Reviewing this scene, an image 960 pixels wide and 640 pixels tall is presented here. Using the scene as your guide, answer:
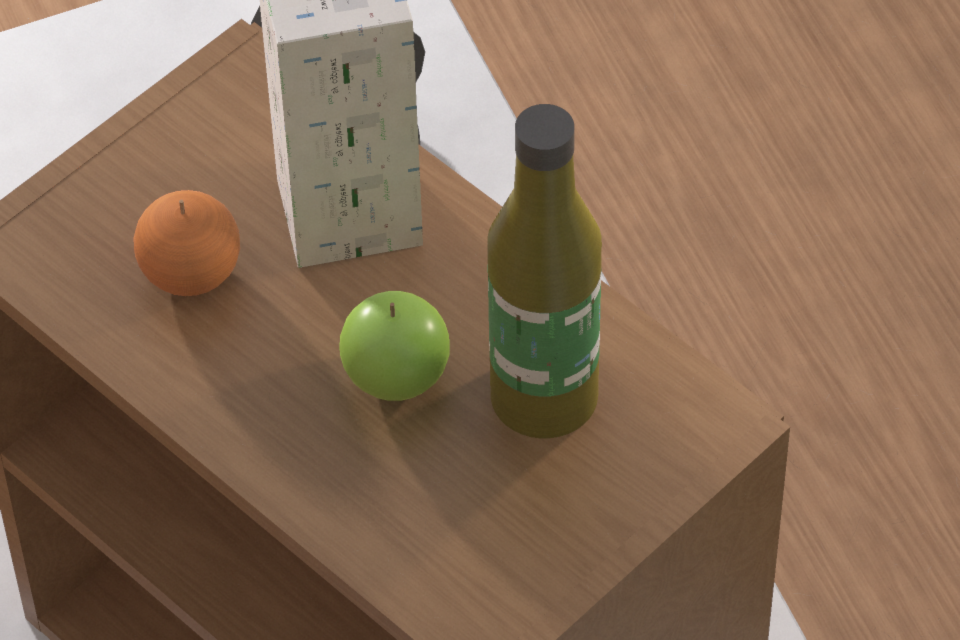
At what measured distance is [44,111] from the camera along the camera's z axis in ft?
8.350

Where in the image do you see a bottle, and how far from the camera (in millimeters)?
(544, 286), 1755 millimeters

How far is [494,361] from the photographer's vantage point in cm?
183.7

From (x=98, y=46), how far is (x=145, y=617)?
524 mm

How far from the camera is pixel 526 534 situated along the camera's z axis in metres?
1.829

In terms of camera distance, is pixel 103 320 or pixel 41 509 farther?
pixel 41 509

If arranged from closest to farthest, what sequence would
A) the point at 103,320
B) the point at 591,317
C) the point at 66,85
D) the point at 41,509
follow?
the point at 591,317 < the point at 103,320 < the point at 41,509 < the point at 66,85

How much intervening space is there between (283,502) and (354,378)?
79mm

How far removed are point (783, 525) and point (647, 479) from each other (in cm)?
135.9

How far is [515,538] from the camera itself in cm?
182.7

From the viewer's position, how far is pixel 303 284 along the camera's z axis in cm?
193.2

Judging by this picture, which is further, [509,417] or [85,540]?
[85,540]

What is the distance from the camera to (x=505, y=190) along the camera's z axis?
2.493 metres

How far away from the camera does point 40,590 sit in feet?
7.349

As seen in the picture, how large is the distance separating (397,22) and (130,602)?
0.618 metres

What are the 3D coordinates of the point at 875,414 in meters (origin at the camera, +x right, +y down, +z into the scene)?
(0.381, 0.091, 3.264)

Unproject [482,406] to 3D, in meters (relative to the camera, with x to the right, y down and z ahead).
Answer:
(0.001, 0.048, 1.879)

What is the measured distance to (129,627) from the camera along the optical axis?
2255 millimetres
